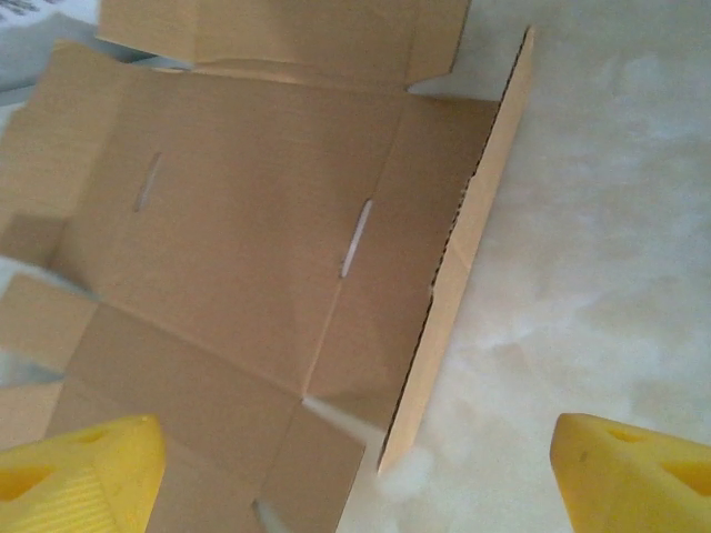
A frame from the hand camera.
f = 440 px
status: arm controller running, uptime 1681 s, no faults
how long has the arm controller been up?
it's been up for 1681 s.
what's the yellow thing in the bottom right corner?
it looks like one of the gripper's own yellow fingers.
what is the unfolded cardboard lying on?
a pale, mottled surface
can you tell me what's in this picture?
an opened-out brown cardboard box lies on a pale mottled surface, with two yellow gripper fingers showing at the bottom corners.
I want the depth gap: how far behind the spot at (693,195) is the spot at (252,363)? Report lengths in meters.
around 0.053 m
The spot at (252,363) from the spot at (693,195), distance? Report lengths in meters.
around 0.195 m
Based on this photo, what's the distance between the spot at (254,239) and the flat paper box seen at (256,222)? Report lengths in meters.
around 0.009 m
